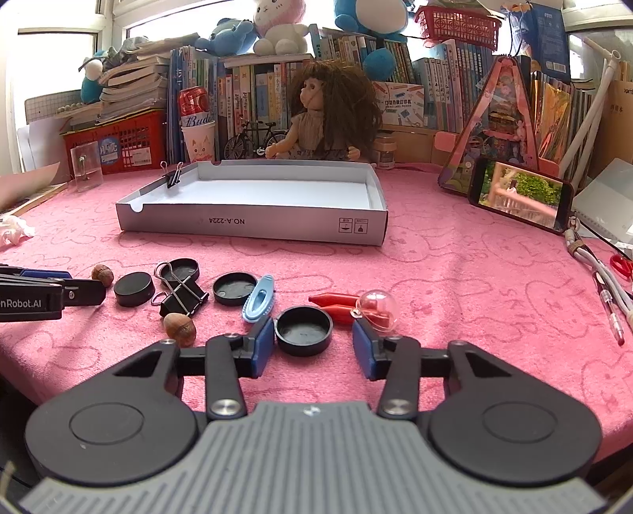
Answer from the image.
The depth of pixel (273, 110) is 62.7 centimeters.
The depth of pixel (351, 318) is 17.4 centimeters.
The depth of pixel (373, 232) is 26.7 centimeters.
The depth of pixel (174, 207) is 27.4 centimeters.
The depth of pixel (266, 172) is 47.5 centimeters.
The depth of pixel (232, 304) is 19.5 centimeters.
